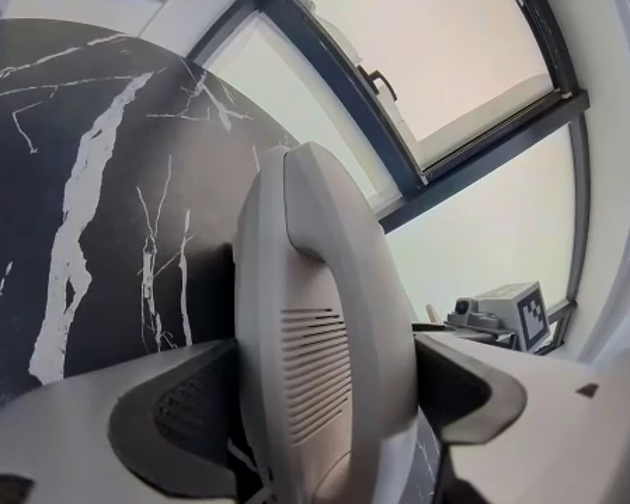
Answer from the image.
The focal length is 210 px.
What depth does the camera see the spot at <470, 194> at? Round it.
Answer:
0.76 m
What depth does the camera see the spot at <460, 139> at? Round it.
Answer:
0.64 m
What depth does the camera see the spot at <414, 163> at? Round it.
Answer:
0.70 m
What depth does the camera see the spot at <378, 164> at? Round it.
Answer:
0.74 m
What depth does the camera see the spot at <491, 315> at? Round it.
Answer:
0.18 m
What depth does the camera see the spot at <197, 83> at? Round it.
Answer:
0.20 m
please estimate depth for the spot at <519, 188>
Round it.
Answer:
0.70 m
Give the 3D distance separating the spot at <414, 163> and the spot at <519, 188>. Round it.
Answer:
0.57 m
